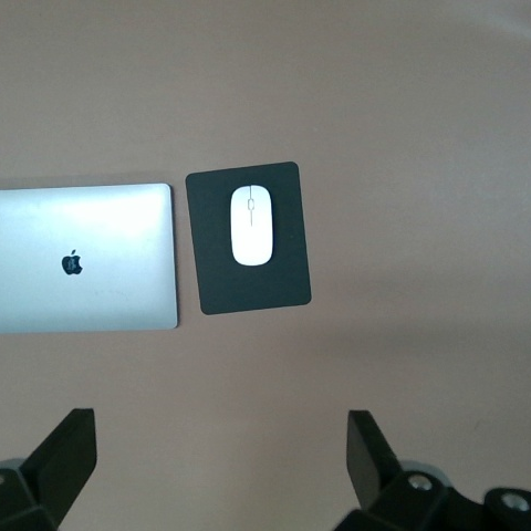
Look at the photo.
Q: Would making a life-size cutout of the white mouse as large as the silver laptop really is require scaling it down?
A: no
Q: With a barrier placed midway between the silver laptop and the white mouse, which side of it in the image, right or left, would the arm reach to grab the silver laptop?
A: left
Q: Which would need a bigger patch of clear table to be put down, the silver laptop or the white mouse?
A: the silver laptop
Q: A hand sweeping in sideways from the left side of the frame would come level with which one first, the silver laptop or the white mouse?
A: the silver laptop
